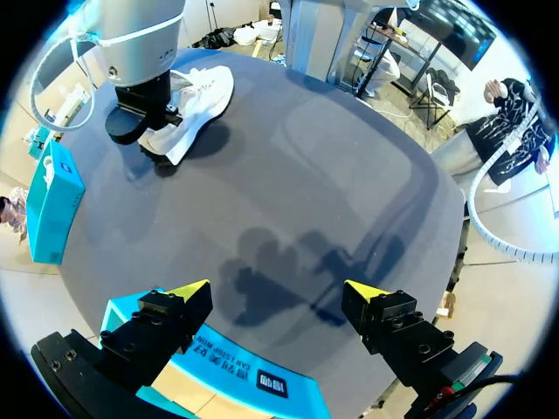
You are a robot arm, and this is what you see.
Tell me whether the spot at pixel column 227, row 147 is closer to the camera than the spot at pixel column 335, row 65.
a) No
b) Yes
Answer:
b
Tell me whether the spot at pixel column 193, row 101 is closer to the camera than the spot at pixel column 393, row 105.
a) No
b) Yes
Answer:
b
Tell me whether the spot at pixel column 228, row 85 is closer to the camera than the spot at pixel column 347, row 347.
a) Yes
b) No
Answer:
b
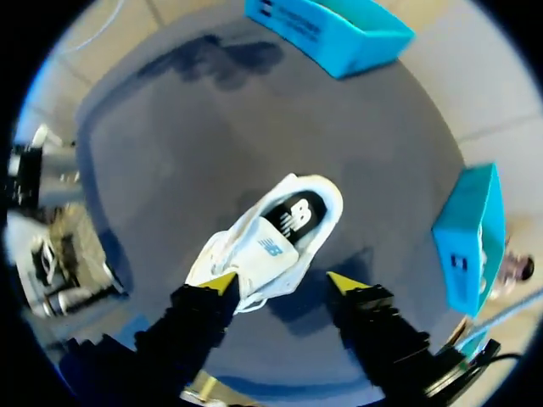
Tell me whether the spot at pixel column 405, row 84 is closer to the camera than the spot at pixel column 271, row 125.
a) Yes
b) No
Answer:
b
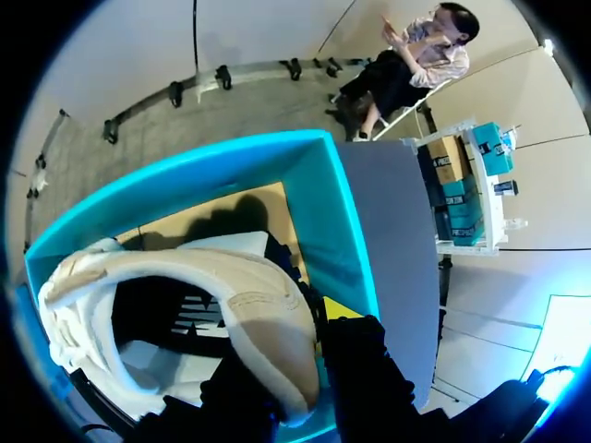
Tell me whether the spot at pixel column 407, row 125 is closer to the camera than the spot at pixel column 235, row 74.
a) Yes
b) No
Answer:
b
